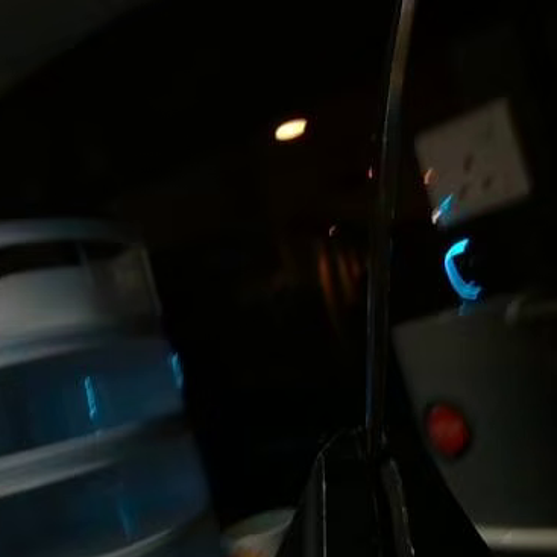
**Would the wall outlet at [474, 158] make it through a 1.4 inches-wide passage? Reply YES or NO.**
NO

**What's the depth of the wall outlet at [474, 158] in this frame? Use inches. Reply in plain English.**
The distance between the camera and the wall outlet at [474, 158] comes out to 19.8 inches.

